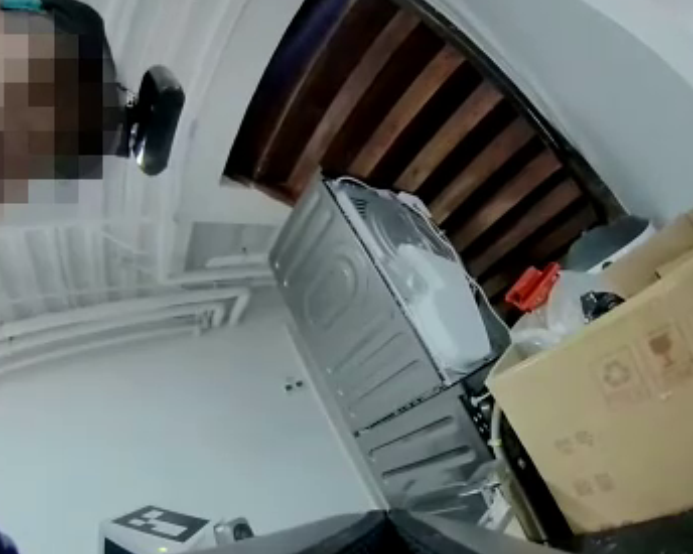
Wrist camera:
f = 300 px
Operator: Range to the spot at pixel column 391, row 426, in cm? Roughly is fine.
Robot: 87 centimetres or so.
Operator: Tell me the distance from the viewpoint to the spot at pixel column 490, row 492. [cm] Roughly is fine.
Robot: Around 33 centimetres.
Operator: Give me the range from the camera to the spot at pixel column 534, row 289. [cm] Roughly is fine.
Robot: Depth: 52 centimetres.
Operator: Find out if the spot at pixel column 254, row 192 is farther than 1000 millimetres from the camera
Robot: Yes
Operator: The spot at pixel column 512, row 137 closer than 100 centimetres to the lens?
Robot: No
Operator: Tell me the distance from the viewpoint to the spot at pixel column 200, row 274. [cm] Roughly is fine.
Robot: 213 centimetres, roughly.
